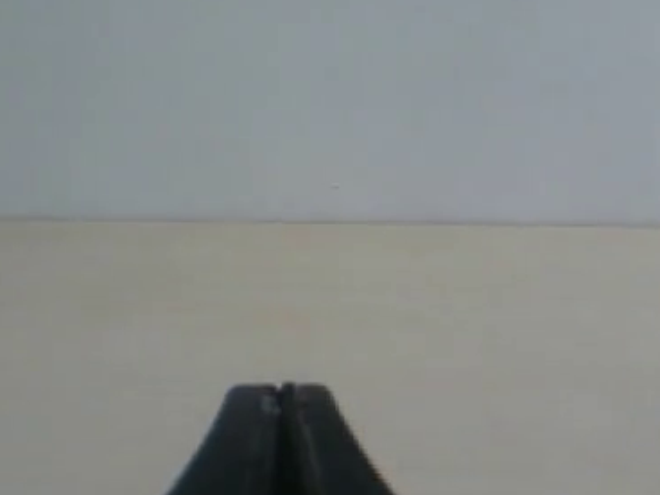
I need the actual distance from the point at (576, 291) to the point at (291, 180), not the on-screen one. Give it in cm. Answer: 24.5 cm
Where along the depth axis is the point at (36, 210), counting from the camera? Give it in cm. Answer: 77.2 cm
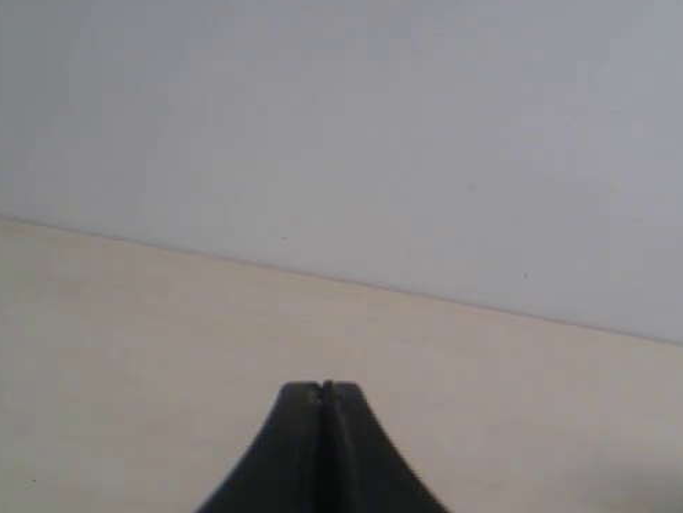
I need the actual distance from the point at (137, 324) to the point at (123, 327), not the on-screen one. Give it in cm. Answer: 1.1 cm
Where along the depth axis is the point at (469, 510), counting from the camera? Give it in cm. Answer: 43.3 cm
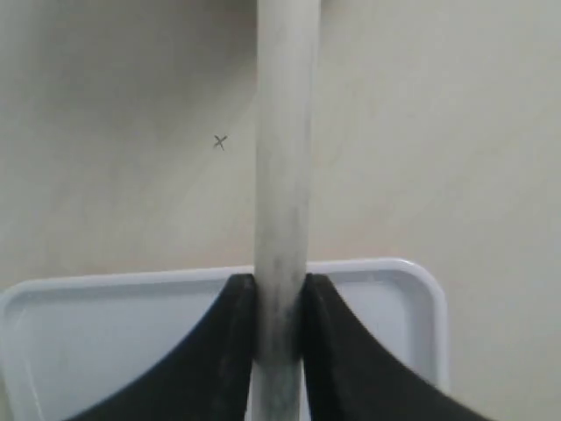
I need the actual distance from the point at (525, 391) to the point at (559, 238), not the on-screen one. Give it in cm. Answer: 9.4 cm
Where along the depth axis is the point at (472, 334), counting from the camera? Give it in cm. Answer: 24.9 cm
